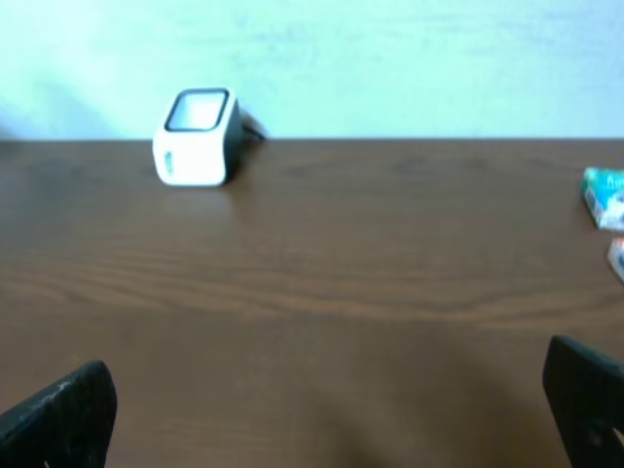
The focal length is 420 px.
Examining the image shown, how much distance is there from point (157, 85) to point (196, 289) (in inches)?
14.86

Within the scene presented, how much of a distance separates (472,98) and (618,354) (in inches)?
14.68

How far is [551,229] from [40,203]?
1.895 feet

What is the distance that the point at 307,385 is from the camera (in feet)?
0.926

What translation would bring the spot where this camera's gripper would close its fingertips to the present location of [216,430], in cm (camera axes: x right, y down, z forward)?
(-6.0, 8.7, 16.5)

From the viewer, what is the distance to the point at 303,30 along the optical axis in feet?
1.752

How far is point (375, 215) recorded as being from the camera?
44.5 cm

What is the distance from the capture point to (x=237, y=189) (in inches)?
20.15

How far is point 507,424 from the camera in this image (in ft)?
0.818

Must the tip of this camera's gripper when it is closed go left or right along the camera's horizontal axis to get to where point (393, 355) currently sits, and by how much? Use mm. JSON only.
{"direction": "right", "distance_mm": 57}

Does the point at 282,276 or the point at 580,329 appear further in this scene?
the point at 282,276

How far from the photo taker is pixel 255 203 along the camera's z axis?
0.480 m

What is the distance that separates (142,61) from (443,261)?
0.496 m

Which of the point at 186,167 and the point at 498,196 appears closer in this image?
the point at 498,196

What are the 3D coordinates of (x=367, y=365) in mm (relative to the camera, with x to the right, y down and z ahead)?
(38, 91, 291)

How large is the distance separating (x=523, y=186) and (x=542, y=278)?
0.160m

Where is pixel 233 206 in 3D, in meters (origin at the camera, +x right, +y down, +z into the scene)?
(-0.089, -0.032, 0.480)

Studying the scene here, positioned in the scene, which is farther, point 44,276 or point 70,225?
point 70,225

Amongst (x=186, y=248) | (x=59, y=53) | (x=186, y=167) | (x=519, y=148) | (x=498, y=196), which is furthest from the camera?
(x=59, y=53)

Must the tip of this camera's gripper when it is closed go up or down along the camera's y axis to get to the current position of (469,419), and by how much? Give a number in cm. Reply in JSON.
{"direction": "down", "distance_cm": 7.8}

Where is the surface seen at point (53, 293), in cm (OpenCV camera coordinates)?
(-23.1, 5.3, 37.8)

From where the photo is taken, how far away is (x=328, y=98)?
58.1 cm

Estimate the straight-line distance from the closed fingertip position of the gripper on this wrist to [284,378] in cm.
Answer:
20.4

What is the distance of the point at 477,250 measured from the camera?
38.3 cm

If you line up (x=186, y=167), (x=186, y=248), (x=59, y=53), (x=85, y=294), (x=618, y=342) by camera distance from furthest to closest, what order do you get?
(x=59, y=53)
(x=186, y=167)
(x=186, y=248)
(x=85, y=294)
(x=618, y=342)

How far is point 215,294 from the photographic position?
0.361m

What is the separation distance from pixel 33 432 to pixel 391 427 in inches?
8.87
